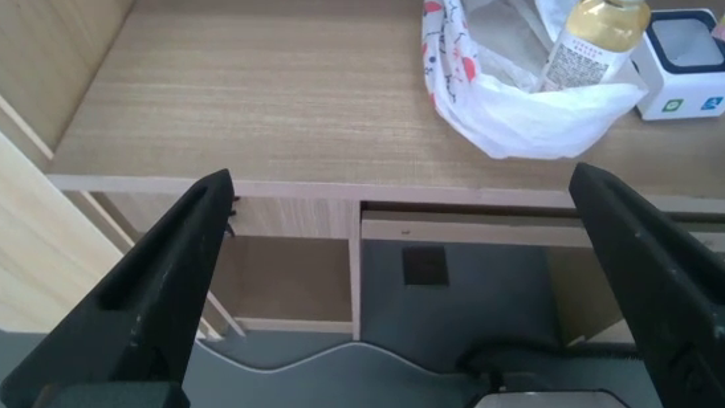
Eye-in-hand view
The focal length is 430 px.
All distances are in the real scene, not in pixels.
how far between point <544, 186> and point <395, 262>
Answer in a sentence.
That's roughly 28.2 inches.

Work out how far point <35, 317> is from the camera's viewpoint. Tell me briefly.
Maybe 34.0 inches.

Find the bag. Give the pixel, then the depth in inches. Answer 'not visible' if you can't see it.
<517, 100>, 14.0 inches

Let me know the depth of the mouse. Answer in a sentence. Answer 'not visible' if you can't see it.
not visible

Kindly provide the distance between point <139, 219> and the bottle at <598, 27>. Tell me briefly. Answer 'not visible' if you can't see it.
19.8 inches or so.

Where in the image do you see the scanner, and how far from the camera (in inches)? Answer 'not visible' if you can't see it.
<691, 66>, 17.0 inches

